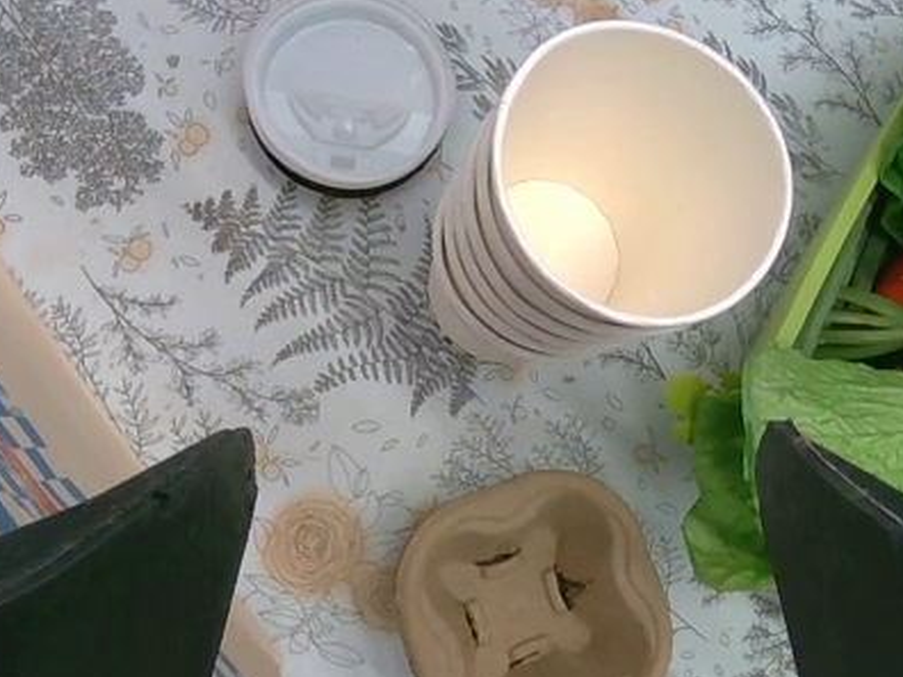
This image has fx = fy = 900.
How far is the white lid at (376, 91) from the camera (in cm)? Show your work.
Actual size ≈ 8.9 cm
Opposite edges: (247, 91), (452, 91)
Apparent size = 452 − 247 = 205 px
Depth = focal length × actual size / apparent size = 900 × 8.9 / 205 = 39.1 cm
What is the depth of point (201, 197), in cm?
41.0
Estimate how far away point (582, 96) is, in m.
0.282
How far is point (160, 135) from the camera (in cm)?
41.0
